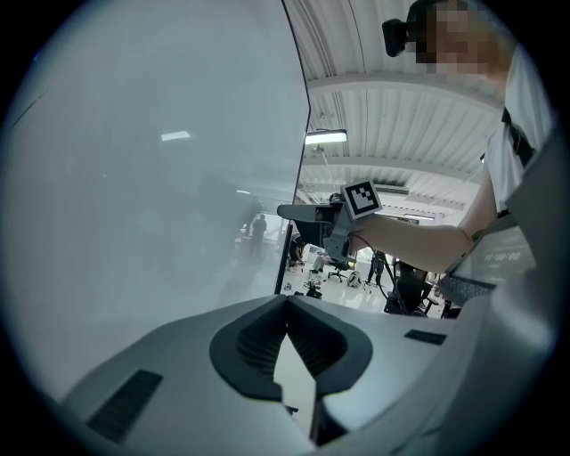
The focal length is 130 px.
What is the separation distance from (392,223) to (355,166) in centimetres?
307.2

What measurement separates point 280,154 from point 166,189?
0.291m

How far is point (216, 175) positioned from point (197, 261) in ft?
0.347

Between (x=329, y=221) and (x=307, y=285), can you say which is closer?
(x=329, y=221)

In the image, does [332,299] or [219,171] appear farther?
[332,299]

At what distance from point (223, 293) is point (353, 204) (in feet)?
0.856

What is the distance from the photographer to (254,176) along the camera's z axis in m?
0.229

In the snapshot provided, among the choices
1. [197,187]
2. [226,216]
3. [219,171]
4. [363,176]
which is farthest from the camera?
[363,176]

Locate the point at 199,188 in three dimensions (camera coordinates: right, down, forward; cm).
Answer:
(-9.3, -4.2, 12.9)

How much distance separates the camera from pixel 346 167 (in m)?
3.076

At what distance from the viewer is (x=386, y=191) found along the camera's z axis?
3079 mm

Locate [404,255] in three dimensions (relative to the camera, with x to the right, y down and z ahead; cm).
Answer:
(22.9, 5.4, 20.6)

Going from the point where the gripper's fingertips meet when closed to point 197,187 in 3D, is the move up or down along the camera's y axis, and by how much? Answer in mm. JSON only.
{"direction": "up", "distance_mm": 96}

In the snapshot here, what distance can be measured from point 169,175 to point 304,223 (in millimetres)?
251

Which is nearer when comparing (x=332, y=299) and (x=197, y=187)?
(x=197, y=187)

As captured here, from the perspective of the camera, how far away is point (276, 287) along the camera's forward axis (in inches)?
19.18

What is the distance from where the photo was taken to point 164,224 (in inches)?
3.81

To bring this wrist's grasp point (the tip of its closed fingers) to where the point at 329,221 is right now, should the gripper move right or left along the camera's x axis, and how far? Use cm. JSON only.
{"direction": "right", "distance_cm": 7.2}

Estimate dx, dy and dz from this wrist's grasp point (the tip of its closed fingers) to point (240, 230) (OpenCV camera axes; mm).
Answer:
(-84, -48, 108)

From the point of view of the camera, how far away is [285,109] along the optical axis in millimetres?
286

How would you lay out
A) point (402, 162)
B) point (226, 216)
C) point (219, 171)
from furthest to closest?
1. point (402, 162)
2. point (226, 216)
3. point (219, 171)

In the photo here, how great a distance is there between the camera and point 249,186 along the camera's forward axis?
222 millimetres

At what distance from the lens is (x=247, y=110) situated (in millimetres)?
163

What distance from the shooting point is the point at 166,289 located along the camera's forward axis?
102mm

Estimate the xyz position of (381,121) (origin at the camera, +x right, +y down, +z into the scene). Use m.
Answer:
(1.465, -1.617, 1.470)

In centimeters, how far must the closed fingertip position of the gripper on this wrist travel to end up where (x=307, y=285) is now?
327.4

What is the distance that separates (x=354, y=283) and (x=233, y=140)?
4.195m
